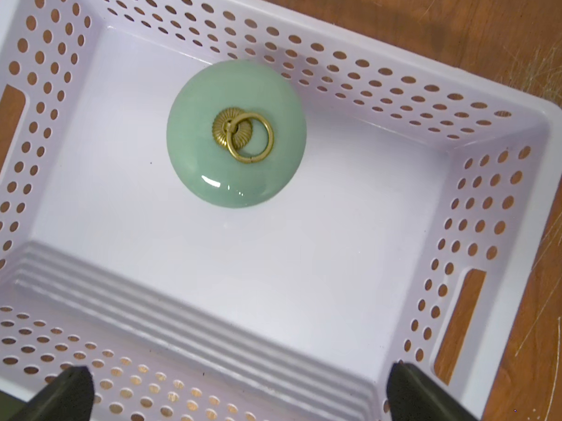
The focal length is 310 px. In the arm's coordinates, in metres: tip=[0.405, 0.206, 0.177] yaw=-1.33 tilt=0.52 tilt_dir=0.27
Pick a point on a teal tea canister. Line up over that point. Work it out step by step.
Teal tea canister: at (236, 102)
Going straight down, the gripper lands at: (247, 285)
Error right in the picture ≈ -0.006 m
Error up in the picture ≈ 0.106 m
Picture right, in the arm's axes = (cos(yaw), sin(yaw)) = (cos(-1.33), sin(-1.33)) = (0.238, -0.971)
Picture up, in the arm's axes = (-sin(yaw), cos(yaw)) = (0.971, 0.238)
Move = error right · picture right + error up · picture up = -0.006 · (0.238, -0.971) + 0.106 · (0.971, 0.238) = (0.101, 0.031) m
Goal = tip + move = (0.405, 0.206) + (0.101, 0.031) = (0.506, 0.237) m
Distance to move = √(0.101² + 0.031²) = 0.106 m
Lined up to begin with (within 0.02 m)? 0.106 ≥ 0.02, so no
